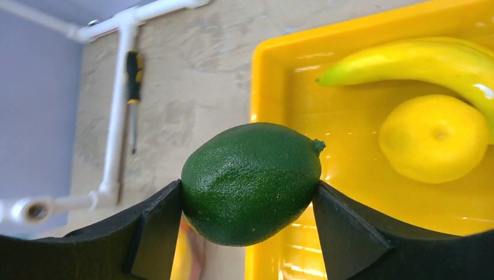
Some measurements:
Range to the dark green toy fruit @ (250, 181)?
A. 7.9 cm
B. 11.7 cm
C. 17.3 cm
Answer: B
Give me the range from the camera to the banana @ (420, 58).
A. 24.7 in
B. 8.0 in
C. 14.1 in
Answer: B
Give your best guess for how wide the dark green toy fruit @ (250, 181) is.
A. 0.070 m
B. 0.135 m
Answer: A
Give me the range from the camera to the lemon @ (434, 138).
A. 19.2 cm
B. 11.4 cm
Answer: A
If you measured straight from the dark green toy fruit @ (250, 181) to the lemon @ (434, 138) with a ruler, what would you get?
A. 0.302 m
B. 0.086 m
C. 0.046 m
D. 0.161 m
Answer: D
